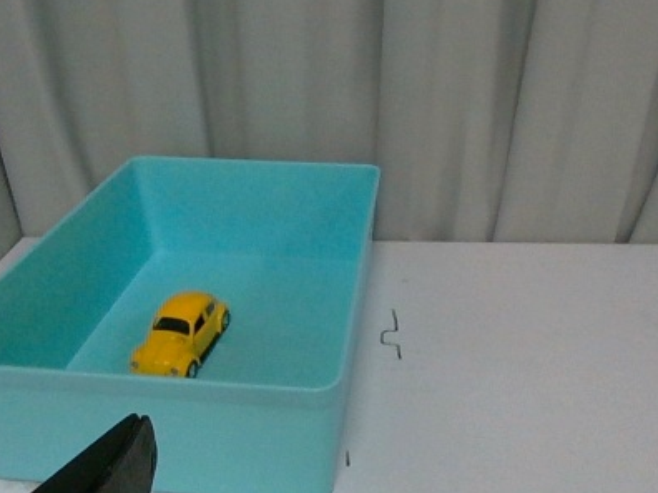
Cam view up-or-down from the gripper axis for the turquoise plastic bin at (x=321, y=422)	down
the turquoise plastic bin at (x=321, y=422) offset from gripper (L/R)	2.5 cm to the left
